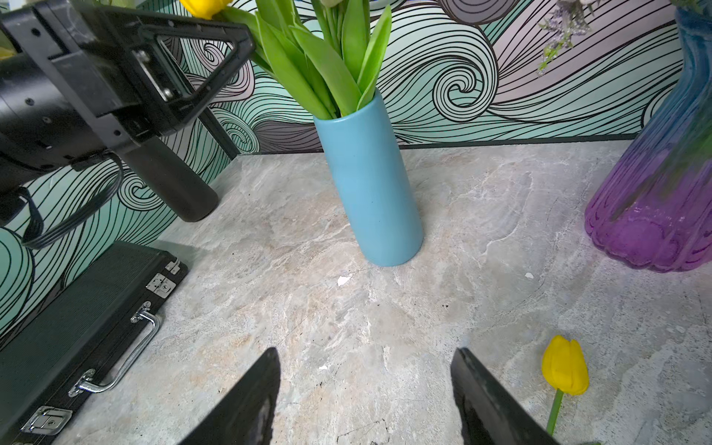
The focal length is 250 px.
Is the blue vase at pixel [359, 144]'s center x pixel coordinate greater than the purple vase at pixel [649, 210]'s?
No
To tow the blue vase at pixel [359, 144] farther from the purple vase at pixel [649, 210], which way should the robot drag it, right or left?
Left
